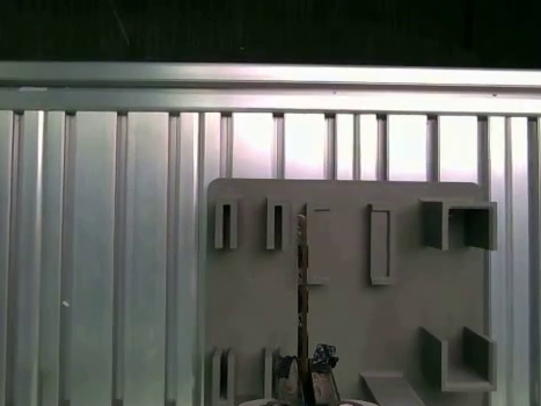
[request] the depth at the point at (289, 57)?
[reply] Looks like 112.3cm.
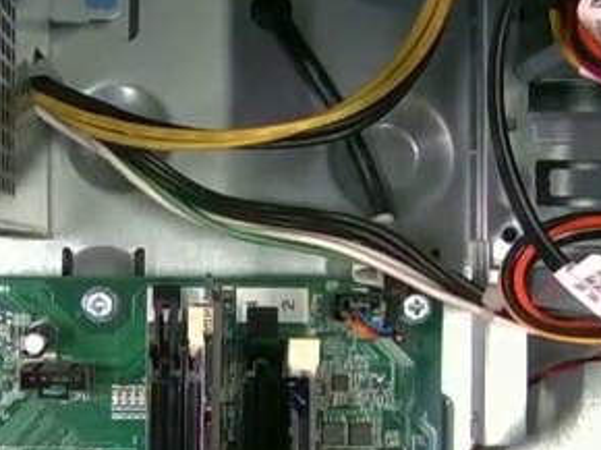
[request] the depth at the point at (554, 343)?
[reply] Looks like 21.2cm.
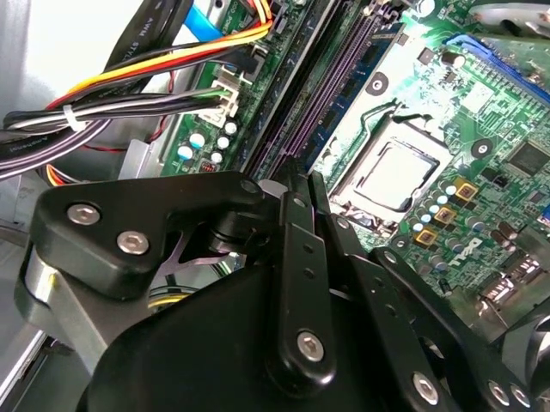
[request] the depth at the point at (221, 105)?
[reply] Looks like 15.1cm.
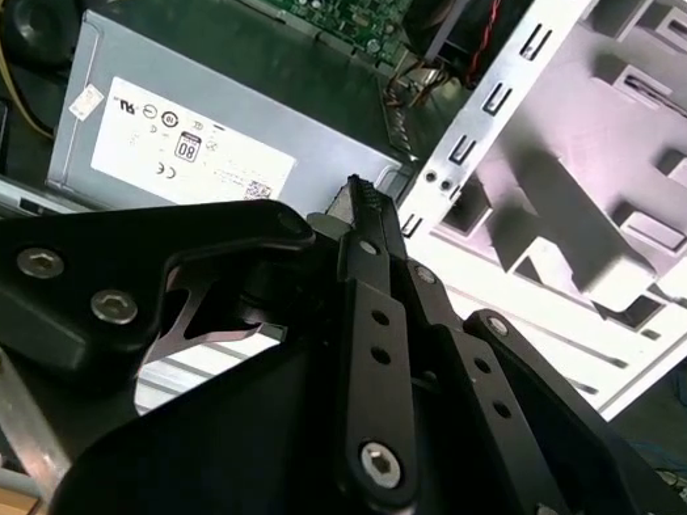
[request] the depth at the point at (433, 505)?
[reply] Looks like 7.4cm.
